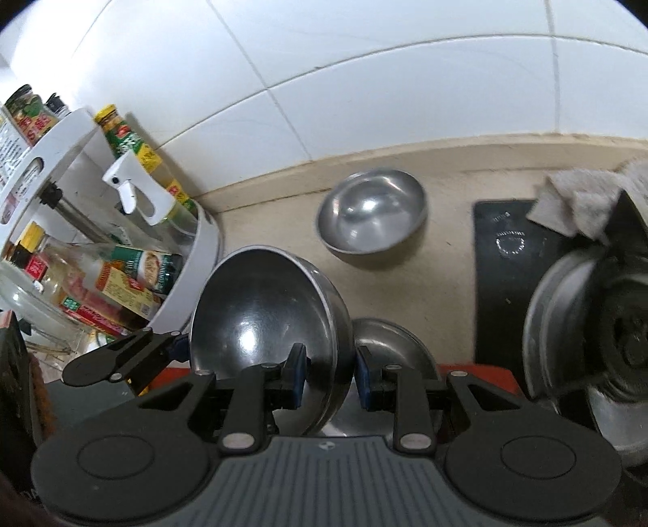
farther from camera (point column 525, row 99 vs the white rack at column 203, row 260): The white rack at column 203, row 260
farther from camera (point column 428, row 458 vs point column 447, row 363): Point column 447, row 363
farther from camera (point column 344, row 99 vs point column 148, row 359): Point column 344, row 99
farther from camera (point column 391, row 313 vs point column 216, row 400): Point column 391, row 313
